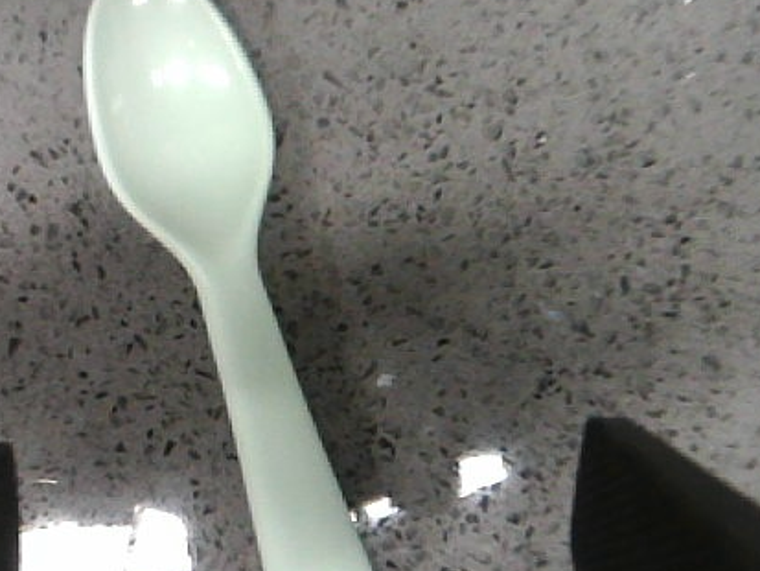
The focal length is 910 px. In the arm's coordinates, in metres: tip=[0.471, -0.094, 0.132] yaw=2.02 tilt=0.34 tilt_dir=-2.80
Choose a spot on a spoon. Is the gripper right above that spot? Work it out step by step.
Spoon: at (207, 245)
Spot straight below the gripper: (276, 408)
Gap right in the picture ≈ -0.014 m
Gap up in the picture ≈ 0.031 m
Picture right, in the arm's axes = (cos(yaw), sin(yaw)) = (cos(2.02), sin(2.02)) = (-0.434, 0.901)
Picture up, in the arm's axes = (-sin(yaw), cos(yaw)) = (-0.901, -0.434)
Move = gap right × picture right + gap up × picture up = -0.014 × (-0.434, 0.901) + 0.031 × (-0.901, -0.434) = (-0.022, -0.026) m
Target = tip + move = (0.471, -0.094) + (-0.022, -0.026) = (0.449, -0.120) m
Distance to move = √((-0.022)² + (-0.026)²) = 0.034 m
Lined up (within 0.02 m)? 0.034 ≥ 0.02, so no
